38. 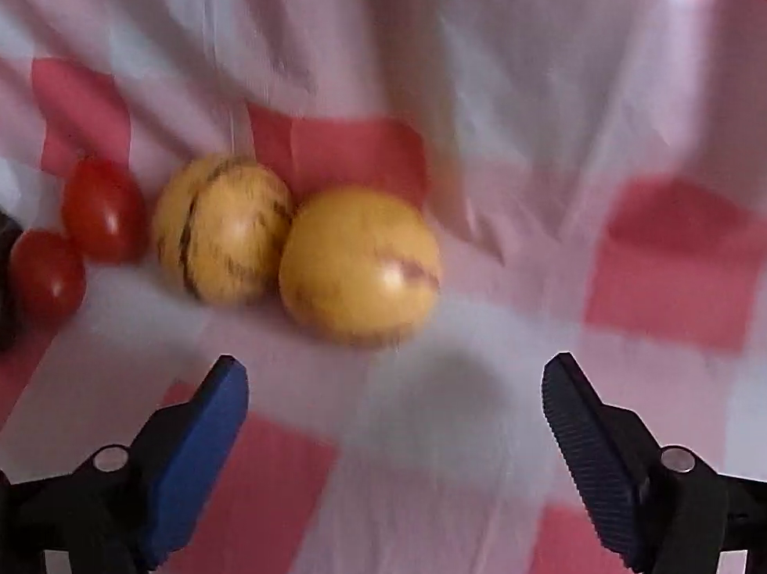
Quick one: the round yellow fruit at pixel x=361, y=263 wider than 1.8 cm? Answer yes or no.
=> yes
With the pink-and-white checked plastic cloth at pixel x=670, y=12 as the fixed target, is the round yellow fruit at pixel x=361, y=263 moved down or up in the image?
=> up
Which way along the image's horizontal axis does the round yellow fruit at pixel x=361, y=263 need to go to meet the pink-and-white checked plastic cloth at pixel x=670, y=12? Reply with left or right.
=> right
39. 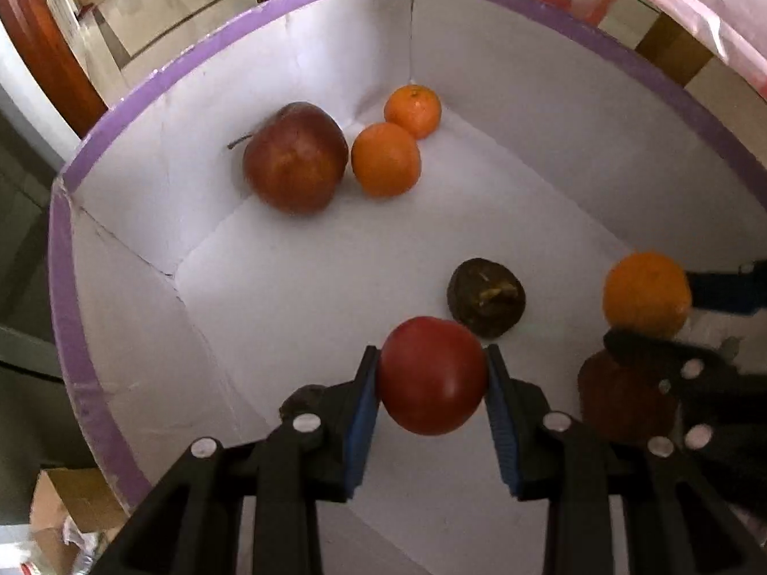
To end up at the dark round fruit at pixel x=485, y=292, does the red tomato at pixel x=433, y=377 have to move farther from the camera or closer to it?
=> farther
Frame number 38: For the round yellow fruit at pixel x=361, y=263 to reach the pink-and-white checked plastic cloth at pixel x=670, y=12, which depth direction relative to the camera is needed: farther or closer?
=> closer
